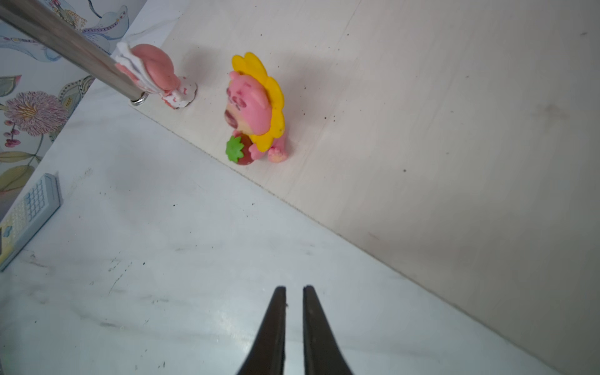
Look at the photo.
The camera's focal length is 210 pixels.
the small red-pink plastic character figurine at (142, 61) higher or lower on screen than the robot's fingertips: Higher.
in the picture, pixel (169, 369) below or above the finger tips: Below.
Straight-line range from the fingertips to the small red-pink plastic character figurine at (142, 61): 20.3 cm.
